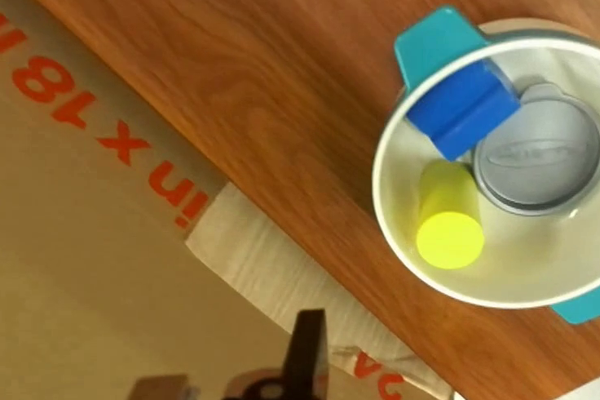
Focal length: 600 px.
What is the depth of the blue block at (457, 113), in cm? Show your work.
Physical size ≈ 4.1 cm
Edges: (429, 137), (503, 75)
Size in the image = √((503 − 429)² + (137 − 75)²) = 97 px
Depth = focal length × physical size ÷ size in the image = 600 × 4.1 ÷ 97 = 25.4 cm
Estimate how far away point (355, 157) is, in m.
0.320
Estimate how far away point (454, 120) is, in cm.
26.5
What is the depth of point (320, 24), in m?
0.286
